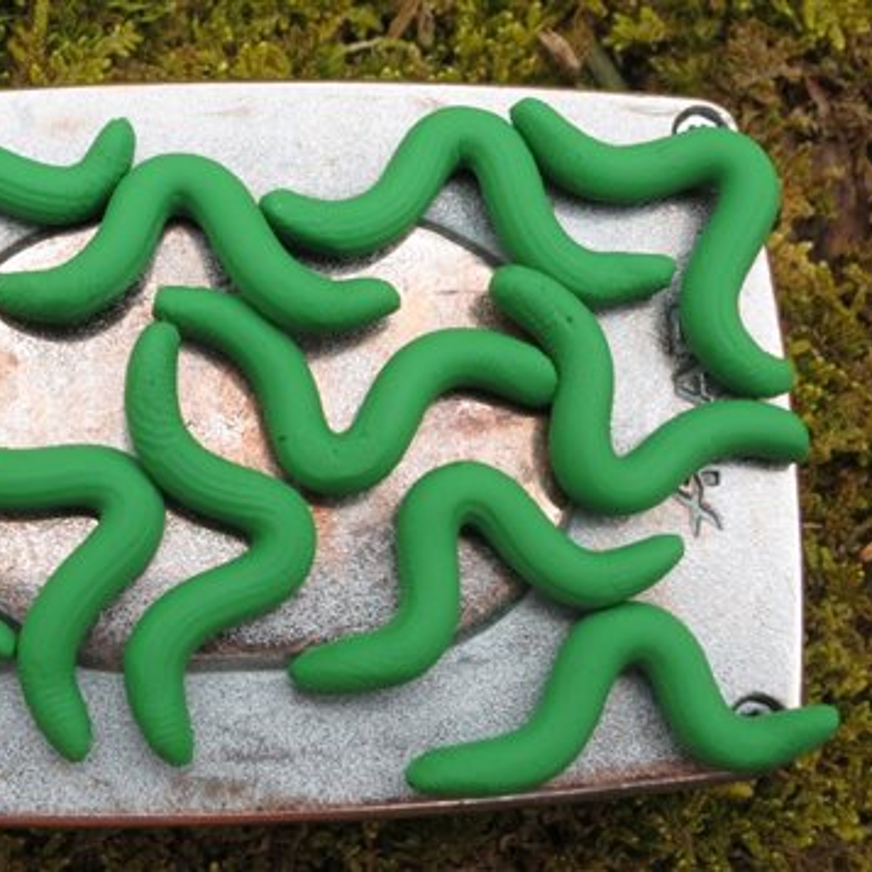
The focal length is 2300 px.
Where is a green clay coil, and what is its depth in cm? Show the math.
Location: (223, 582)
Edges: (169, 328), (189, 758)
Size in the image = √((189 − 169)² + (758 − 328)²) = 430 px
Physical size ≈ 3.6 cm
Depth = focal length × physical size ÷ size in the image = 2300 × 3.6 ÷ 430 = 19.3 cm
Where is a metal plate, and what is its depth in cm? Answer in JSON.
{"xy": [18, 553], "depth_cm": 19.5}
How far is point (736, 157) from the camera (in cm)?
20.1
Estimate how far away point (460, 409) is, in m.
0.199
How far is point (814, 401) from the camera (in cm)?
21.7
